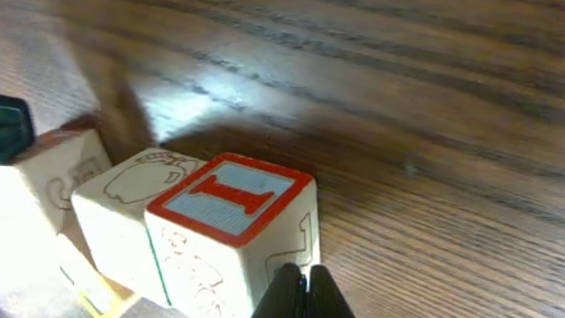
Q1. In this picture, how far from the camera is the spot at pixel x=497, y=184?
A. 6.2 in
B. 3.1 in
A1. B

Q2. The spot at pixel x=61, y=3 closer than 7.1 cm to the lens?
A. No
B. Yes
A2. A

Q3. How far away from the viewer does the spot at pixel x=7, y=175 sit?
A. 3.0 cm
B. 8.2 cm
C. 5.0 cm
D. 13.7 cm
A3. D

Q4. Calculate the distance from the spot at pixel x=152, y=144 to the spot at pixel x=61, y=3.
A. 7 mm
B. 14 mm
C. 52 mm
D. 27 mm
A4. C

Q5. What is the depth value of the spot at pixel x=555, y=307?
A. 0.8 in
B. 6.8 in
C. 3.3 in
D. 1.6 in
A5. C

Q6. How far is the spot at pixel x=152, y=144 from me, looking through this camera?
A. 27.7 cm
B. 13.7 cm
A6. B

